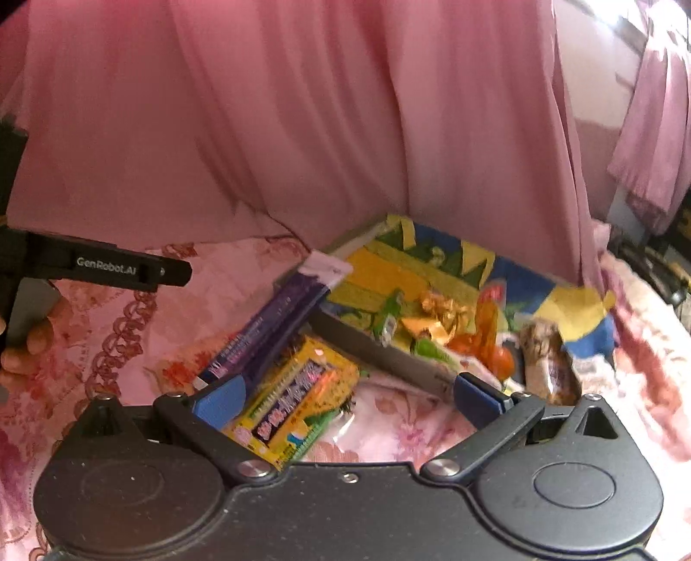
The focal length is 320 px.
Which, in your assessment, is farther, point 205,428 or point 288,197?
point 288,197

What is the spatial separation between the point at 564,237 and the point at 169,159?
60.3cm

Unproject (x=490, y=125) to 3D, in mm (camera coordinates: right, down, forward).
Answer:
(206, -252, 391)

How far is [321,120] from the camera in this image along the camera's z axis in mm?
402

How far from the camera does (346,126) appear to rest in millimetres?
410

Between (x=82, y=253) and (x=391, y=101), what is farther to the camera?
(x=391, y=101)

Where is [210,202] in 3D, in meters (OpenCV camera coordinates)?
(-0.207, -0.143, 0.437)

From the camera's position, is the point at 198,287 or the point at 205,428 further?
the point at 198,287

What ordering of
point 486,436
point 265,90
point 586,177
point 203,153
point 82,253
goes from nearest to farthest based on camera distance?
1. point 486,436
2. point 82,253
3. point 265,90
4. point 203,153
5. point 586,177

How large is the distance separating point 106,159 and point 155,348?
349 mm

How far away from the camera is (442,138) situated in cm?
39.6

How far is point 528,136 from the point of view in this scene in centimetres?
36.0

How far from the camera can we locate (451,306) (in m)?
0.333

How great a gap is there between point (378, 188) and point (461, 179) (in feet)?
0.417

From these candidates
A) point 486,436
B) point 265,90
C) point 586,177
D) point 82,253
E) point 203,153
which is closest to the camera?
point 486,436

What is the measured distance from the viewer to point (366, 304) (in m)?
0.348

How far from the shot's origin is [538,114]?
319 mm

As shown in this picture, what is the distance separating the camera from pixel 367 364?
0.276m

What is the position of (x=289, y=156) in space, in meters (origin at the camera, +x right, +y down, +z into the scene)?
(-0.083, -0.195, 0.409)

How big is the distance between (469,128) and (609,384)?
14.96 inches

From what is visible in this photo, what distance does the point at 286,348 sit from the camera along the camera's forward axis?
0.247m

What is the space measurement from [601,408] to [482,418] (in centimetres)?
4.3

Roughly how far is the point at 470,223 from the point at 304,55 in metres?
0.355
